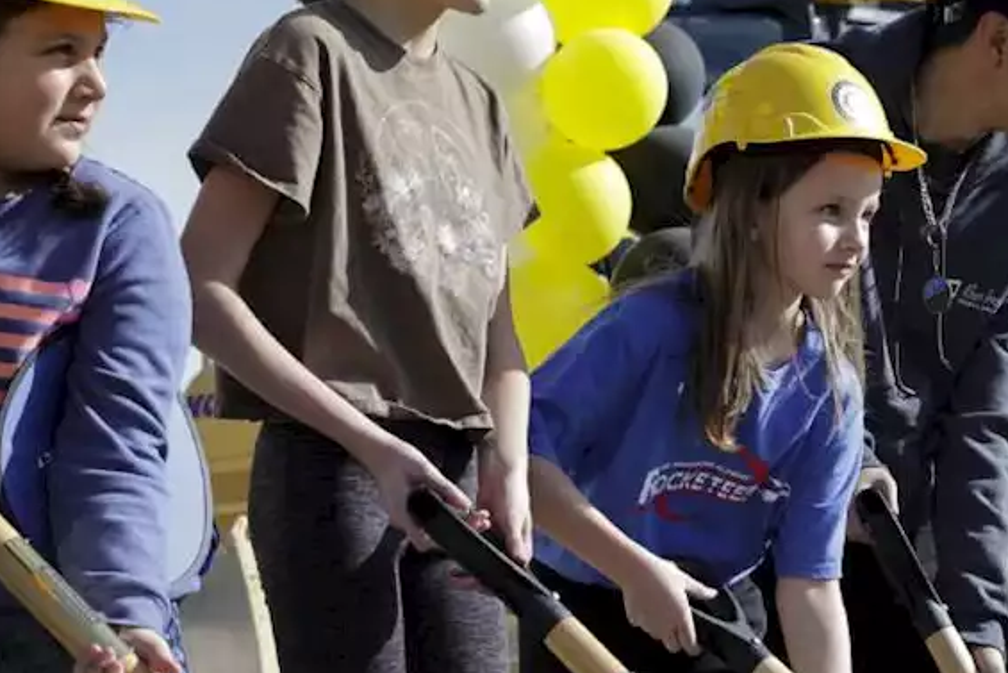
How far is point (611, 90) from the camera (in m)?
7.320
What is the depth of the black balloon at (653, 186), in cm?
802.3
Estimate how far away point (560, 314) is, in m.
7.398
